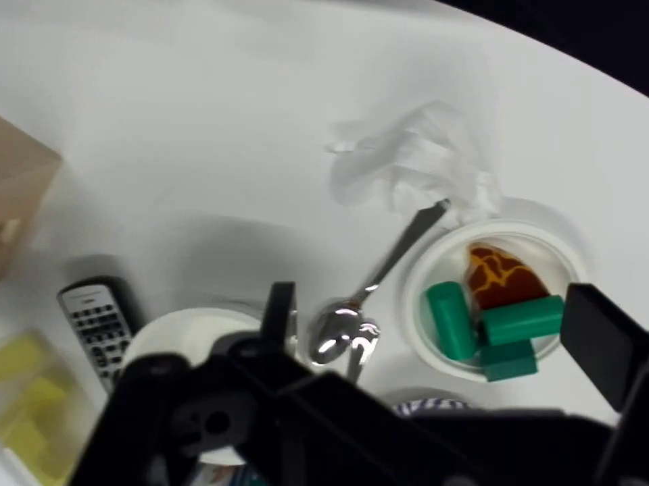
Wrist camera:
Relative to the camera, the spot at (242, 213) sits at a depth of sixteen inches.
In this image, the depth of the crumpled tissue near (433, 158) is roughly fifteen inches.
Measured in 3D, the distance from the crumpled tissue near (433, 158) to the spoon near (335, 331) is seven inches.
The camera sees the spoon near (335, 331) at a depth of seventeen inches.
From the lens, the darker squared block near (510, 361) is about fifteen inches away.
In camera coordinates, the spot at (178, 101) has a depth of fifteen inches.
